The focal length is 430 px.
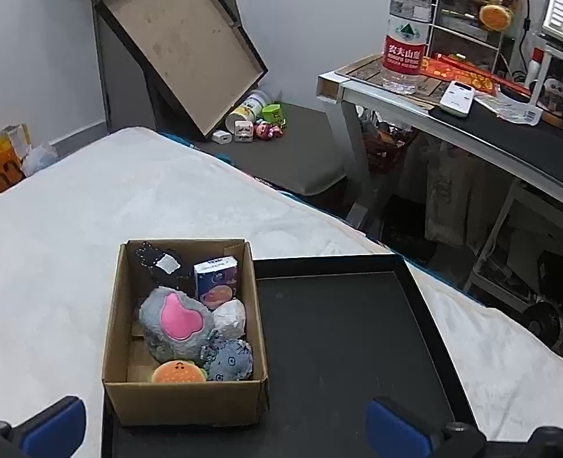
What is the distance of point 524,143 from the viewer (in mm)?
556

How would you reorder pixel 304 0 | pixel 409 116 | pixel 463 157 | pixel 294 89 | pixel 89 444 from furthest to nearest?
1. pixel 294 89
2. pixel 304 0
3. pixel 463 157
4. pixel 409 116
5. pixel 89 444

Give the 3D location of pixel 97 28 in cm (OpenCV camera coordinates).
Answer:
(-76.4, -92.0, 162.7)

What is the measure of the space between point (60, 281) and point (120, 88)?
144.1 centimetres

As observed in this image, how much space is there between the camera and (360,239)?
2.230 ft

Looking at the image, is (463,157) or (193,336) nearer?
(193,336)

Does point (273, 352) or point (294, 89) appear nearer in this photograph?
point (273, 352)

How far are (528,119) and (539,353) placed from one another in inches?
15.09

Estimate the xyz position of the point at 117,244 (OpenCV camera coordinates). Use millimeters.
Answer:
(-255, 21, 636)

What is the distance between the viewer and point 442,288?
61.2 centimetres

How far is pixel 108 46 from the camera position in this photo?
1.66 m

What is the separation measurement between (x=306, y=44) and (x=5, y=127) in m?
1.21

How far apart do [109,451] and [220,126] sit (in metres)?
0.82

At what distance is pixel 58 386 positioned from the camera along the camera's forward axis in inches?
16.85

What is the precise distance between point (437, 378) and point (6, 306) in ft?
1.97

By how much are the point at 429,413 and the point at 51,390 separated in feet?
1.48

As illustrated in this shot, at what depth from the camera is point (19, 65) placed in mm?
1394

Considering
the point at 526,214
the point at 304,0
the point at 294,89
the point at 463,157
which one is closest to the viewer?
the point at 463,157

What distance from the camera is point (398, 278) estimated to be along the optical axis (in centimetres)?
62.3

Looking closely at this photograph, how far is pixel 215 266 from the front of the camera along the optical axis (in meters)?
0.49

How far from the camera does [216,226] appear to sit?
0.69 metres

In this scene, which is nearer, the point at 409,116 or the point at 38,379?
the point at 38,379

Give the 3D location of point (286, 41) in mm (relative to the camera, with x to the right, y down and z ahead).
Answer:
(28, -539, 1150)
